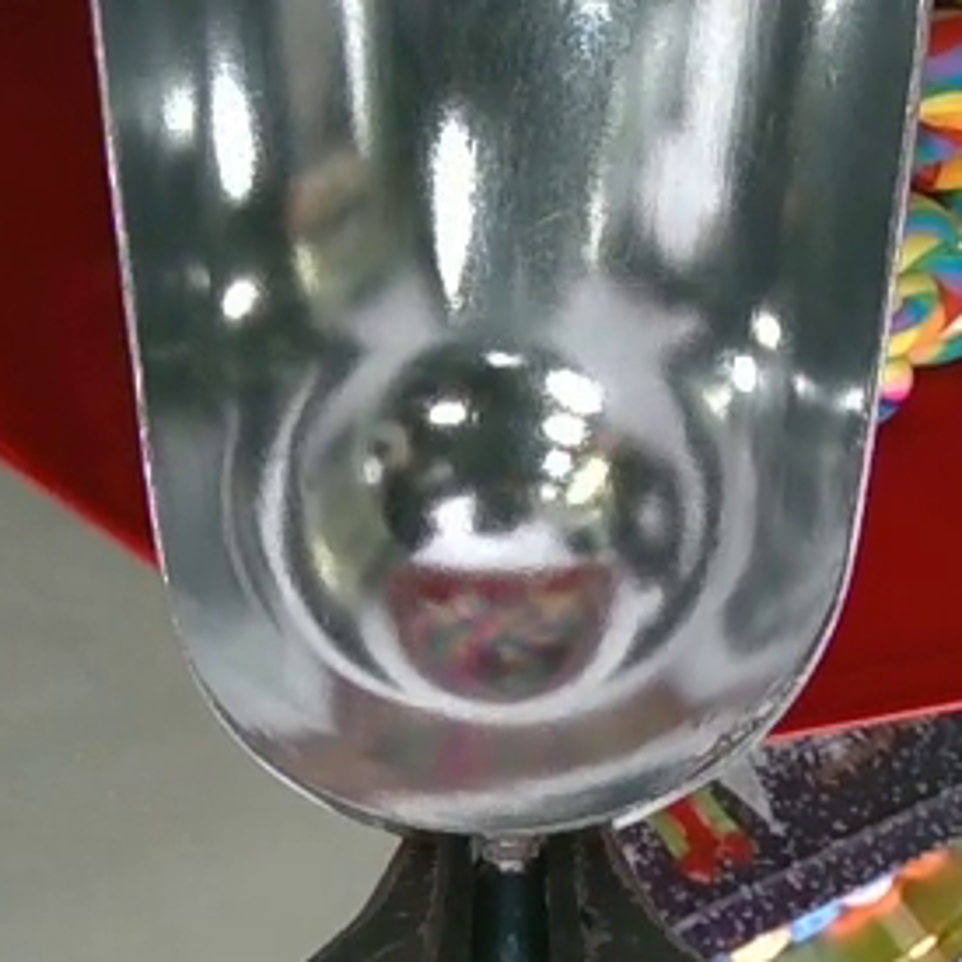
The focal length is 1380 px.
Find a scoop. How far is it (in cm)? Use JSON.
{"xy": [487, 320], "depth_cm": 10.3}
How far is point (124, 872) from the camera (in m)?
0.27
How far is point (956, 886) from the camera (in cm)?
50.6
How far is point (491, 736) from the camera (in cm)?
11.2
